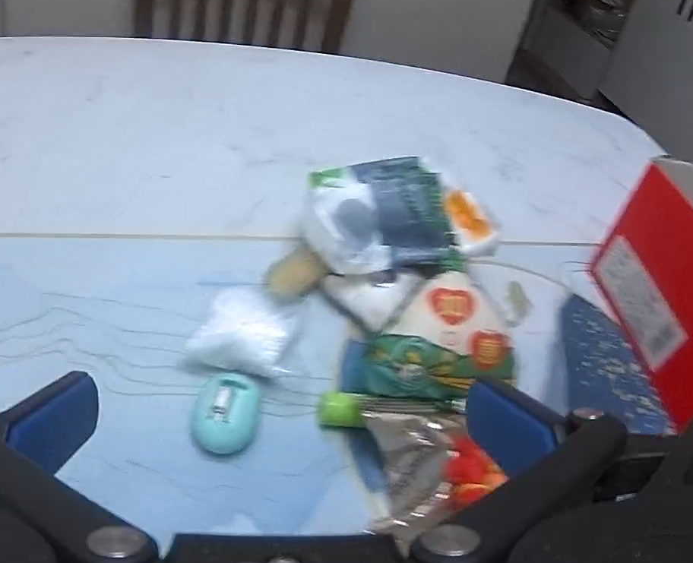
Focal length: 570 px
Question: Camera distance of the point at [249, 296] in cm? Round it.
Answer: 30

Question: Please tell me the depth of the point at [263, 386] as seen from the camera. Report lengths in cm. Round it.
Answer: 28

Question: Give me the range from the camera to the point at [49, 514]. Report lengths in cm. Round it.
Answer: 6

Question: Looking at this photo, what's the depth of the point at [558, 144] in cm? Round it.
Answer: 58

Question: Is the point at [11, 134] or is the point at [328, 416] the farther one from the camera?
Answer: point at [11, 134]

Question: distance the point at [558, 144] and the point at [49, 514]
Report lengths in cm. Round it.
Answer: 61

